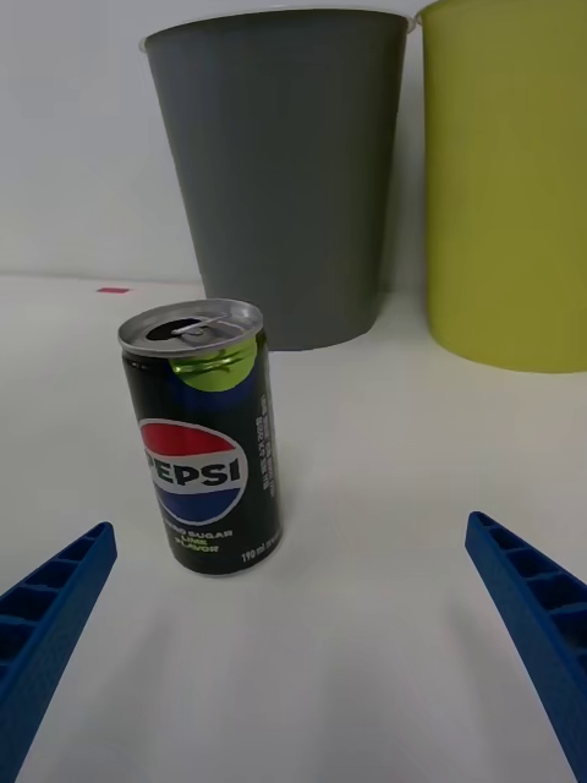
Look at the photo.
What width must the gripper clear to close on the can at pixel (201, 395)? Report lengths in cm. 4.8 centimeters wide.
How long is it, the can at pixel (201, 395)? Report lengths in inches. I'd put the can at pixel (201, 395) at 4.3 inches.
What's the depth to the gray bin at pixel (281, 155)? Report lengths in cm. Approximately 32.3 centimeters.
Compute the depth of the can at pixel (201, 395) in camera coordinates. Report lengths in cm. It's roughly 15.8 centimeters from the lens.
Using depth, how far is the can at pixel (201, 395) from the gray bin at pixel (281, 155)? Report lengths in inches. About 9.2 inches apart.
